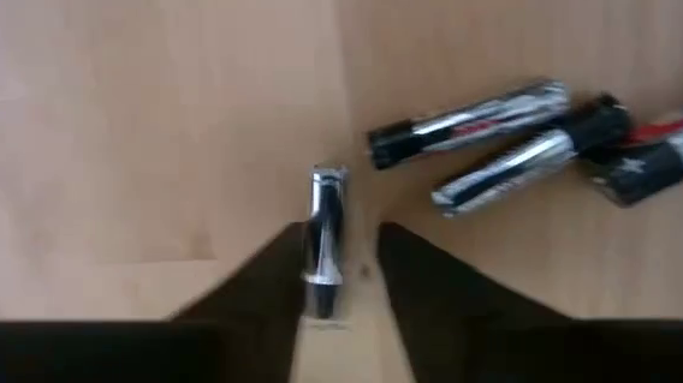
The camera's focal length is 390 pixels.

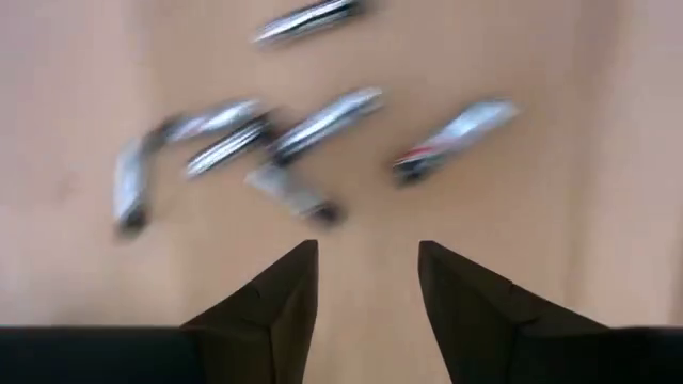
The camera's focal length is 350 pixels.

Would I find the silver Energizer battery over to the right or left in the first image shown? right
